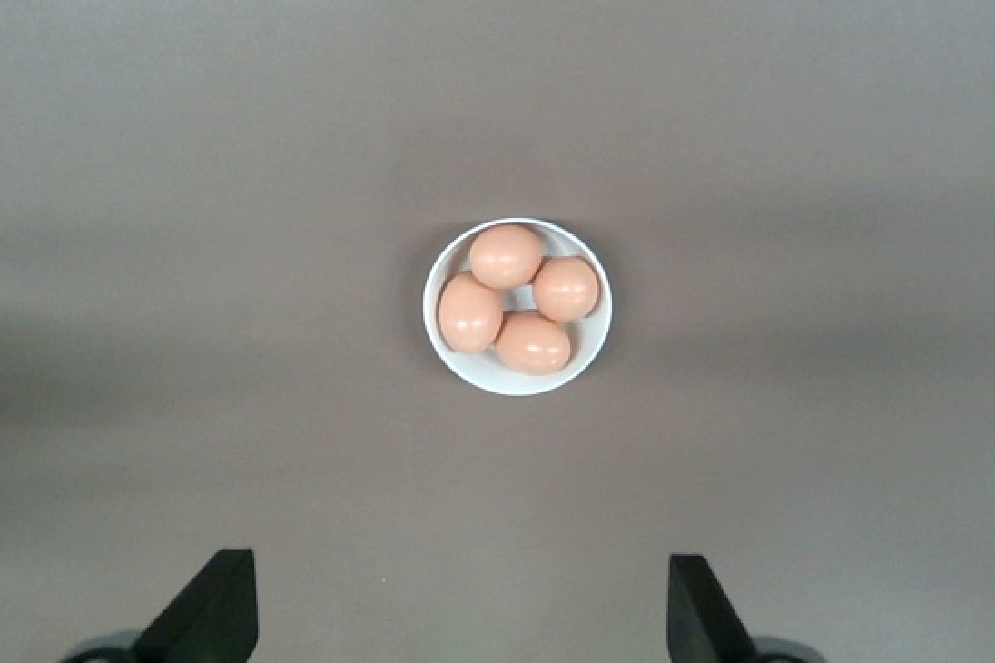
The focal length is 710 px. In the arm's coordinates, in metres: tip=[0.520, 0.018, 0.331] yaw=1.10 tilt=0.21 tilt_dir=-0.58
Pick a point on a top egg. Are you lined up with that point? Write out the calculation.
Top egg: at (503, 251)
Spot straight below the gripper: (501, 266)
Error right in the picture ≈ 0.002 m
Error up in the picture ≈ 0.009 m
Picture right, in the arm's axes = (cos(yaw), sin(yaw)) = (cos(1.10), sin(1.10)) = (0.454, 0.891)
Picture up, in the arm's axes = (-sin(yaw), cos(yaw)) = (-0.891, 0.454)
Move = error right × picture right + error up × picture up = 0.002 × (0.454, 0.891) + 0.009 × (-0.891, 0.454) = (-0.007, 0.006) m
New position = tip + move = (0.520, 0.018) + (-0.007, 0.006) = (0.513, 0.024) m
Distance to move = √((-0.007)² + 0.006²) = 0.009 m
Lined up (within 0.02 m)? 0.009 < 0.02, so yes
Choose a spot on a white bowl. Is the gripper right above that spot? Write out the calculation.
White bowl: at (480, 369)
Spot straight below the gripper: (501, 266)
Error right in the picture ≈ -0.016 m
Error up in the picture ≈ -0.075 m
Picture right, in the arm's axes = (cos(yaw), sin(yaw)) = (cos(1.10), sin(1.10)) = (0.454, 0.891)
Picture up, in the arm's axes = (-sin(yaw), cos(yaw)) = (-0.891, 0.454)
Move = error right × picture right + error up × picture up = -0.016 × (0.454, 0.891) + (-0.075) × (-0.891, 0.454) = (0.060, -0.048) m
New position = tip + move = (0.520, 0.018) + (0.060, -0.048) = (0.580, -0.030) m
Distance to move = √(0.060² + (-0.048)²) = 0.077 m
Lined up (within 0.02 m)? 0.077 ≥ 0.02, so no
